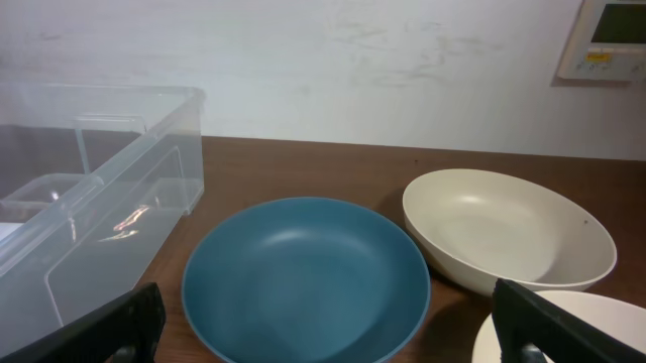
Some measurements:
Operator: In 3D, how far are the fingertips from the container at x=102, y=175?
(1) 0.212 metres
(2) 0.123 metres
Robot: 1
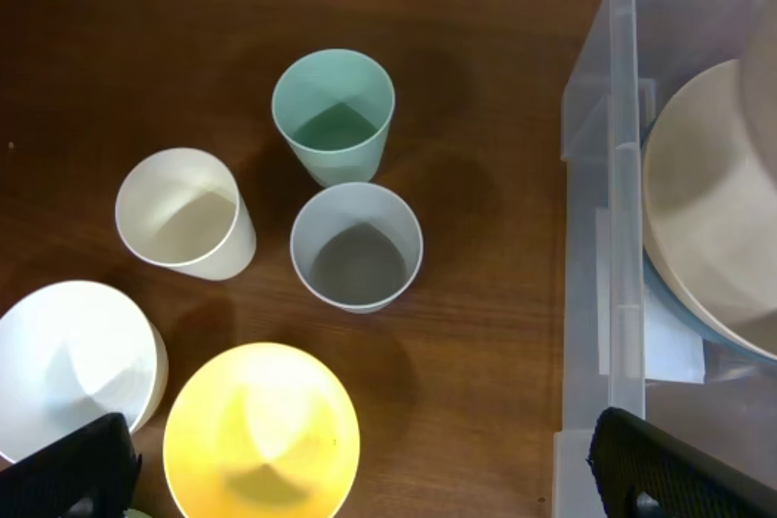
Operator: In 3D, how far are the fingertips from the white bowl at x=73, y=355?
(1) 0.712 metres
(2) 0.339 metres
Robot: 2
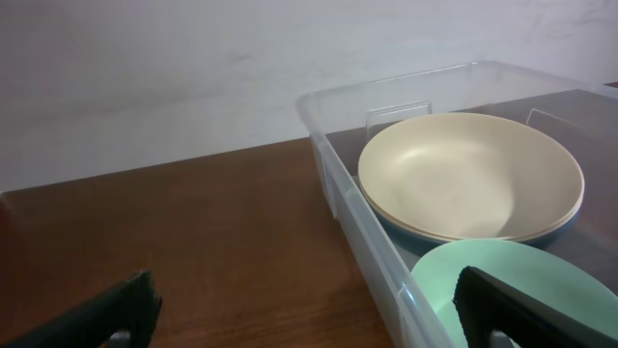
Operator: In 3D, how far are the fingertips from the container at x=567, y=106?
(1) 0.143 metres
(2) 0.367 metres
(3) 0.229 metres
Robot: 2
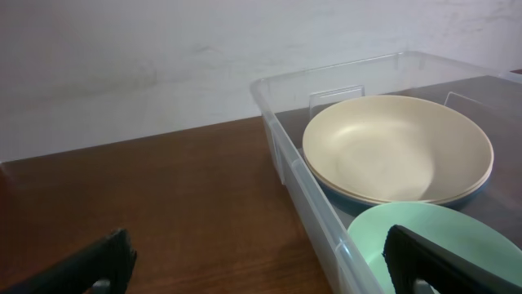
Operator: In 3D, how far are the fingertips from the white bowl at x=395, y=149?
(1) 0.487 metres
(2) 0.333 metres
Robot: 2
